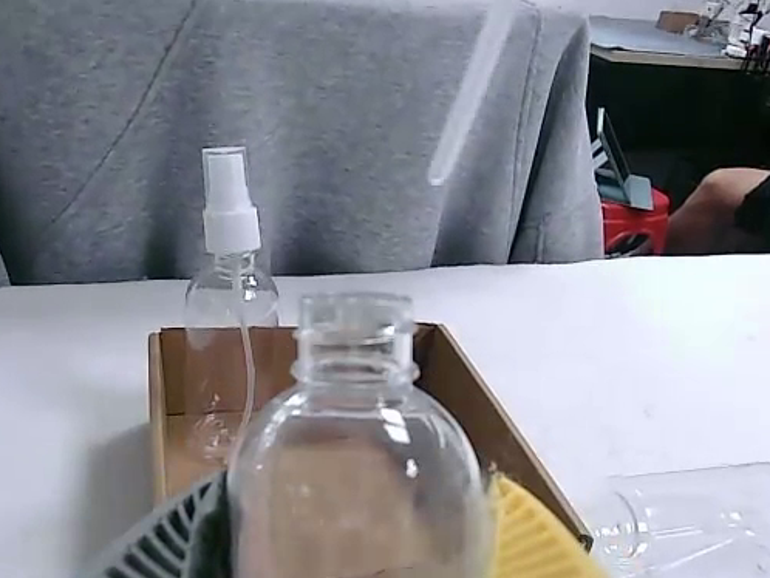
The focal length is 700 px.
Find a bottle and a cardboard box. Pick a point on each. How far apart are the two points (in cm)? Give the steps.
Bottle: pixel (232, 295), depth ≈ 31.7 cm
Cardboard box: pixel (449, 376), depth ≈ 37.5 cm
Difference in the image plane ≈ 11.6 cm
Depth difference = 37.5 - 31.7 = 5.8 cm
Straight-line distance = √(difference in the image plane² + depth difference²) = √(11.6² + 5.8²) = 13.0 cm
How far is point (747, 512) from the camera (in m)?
0.336
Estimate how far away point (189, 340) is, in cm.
33.8
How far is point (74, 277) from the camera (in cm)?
51.8
